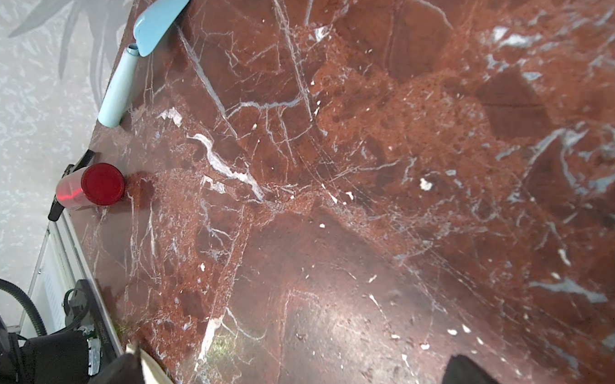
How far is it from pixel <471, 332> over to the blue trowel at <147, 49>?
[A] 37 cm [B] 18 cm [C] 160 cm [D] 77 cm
A
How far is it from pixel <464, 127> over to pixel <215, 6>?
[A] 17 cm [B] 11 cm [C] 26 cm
C
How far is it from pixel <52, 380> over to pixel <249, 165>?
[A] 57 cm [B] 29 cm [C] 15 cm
B
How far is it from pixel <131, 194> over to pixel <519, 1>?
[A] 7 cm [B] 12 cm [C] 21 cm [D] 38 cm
D
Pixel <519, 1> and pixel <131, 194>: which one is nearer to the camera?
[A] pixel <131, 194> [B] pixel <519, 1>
B
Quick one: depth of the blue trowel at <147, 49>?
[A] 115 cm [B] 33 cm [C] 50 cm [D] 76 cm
B
